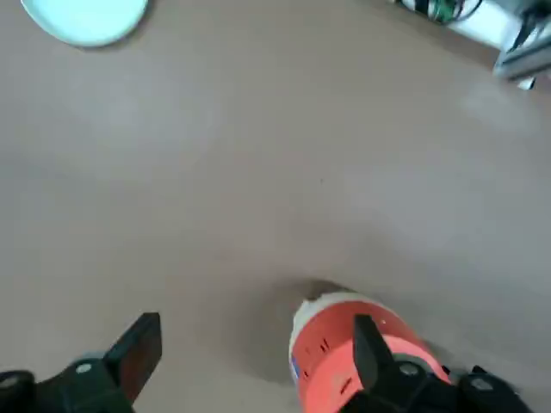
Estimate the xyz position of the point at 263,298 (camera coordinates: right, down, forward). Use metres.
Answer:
(-0.023, 0.148, 0.562)

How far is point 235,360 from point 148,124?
0.417 m

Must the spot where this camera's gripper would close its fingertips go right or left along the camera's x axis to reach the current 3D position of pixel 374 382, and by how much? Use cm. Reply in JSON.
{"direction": "right", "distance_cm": 3.8}

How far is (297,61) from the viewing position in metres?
0.522

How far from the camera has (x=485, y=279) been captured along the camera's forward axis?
58.2 centimetres

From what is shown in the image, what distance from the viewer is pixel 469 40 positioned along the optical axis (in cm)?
53.5

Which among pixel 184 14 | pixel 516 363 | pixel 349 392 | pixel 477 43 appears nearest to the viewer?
pixel 349 392

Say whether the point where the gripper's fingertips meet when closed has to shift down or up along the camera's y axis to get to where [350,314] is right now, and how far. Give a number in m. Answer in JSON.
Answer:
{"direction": "down", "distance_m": 0.087}

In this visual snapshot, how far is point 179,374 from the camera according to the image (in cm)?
56.7

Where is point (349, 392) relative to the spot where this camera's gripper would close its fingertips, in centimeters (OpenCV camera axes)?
(9.4, 16.5, 23.8)

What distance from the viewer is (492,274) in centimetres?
58.2

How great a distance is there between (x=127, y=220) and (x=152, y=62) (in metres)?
0.249

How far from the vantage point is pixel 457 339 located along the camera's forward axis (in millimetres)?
591

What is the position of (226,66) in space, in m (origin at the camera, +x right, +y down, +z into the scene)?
(-0.078, -0.224, 0.516)

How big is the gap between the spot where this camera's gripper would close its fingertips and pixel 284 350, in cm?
46.0

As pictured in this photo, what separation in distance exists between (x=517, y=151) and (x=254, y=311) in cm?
52.2

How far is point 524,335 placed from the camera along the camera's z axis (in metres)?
0.598

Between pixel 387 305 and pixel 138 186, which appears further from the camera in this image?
pixel 387 305

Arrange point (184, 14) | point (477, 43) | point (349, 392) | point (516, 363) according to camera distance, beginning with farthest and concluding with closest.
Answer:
1. point (516, 363)
2. point (477, 43)
3. point (184, 14)
4. point (349, 392)

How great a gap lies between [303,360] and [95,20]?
22.40 inches

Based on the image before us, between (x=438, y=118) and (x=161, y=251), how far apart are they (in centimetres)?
50.4

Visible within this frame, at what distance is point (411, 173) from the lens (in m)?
0.553

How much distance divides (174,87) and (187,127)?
0.210 feet

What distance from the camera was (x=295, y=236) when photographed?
0.553 meters

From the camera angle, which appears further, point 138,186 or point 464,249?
point 464,249

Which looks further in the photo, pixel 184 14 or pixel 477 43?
pixel 477 43

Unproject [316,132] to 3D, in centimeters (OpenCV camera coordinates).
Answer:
(6.3, -12.6, 53.6)
